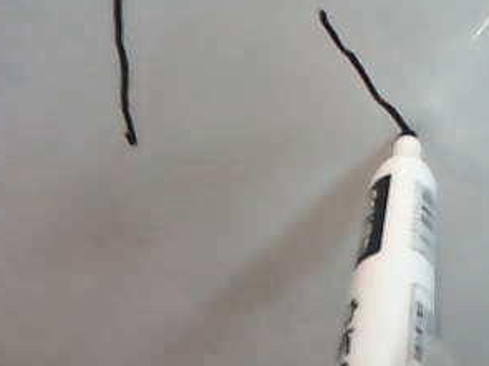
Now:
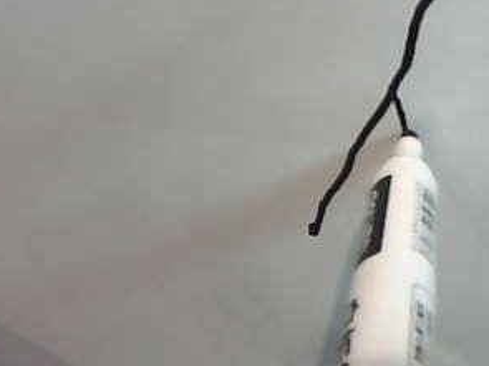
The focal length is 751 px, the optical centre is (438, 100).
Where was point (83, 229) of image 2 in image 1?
out of view
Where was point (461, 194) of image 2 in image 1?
[223, 45]
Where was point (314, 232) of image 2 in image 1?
[130, 142]
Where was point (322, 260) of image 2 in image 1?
[152, 168]
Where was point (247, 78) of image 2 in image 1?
out of view
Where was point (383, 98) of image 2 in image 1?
out of view
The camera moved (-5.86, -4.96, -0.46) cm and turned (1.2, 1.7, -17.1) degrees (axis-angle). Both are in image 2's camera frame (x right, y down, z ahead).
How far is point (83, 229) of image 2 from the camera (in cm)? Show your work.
Same point in image 1: out of view, so can't triangulate
Depth by eye ≈ 26.9 cm
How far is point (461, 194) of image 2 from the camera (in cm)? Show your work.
Same point in image 1: (223, 45)
Lens distortion: small
Corrected for the turn = (223, 45) rotated by (-1.2, -1.7, 17.1) degrees = (223, -4)
Parallax in x = 223 − 461 = -238 px
Pixels from centre = 223 − 438 = -215 px
Depth = (focal length × move right − pixels from centre × move ahead) / parallax = (751 × (-5.86) − (-215) × (-0.46)) / (-238) = (-4400.86 − 98.9) / (-238) = -4499.76 / (-238) = 18.9 cm
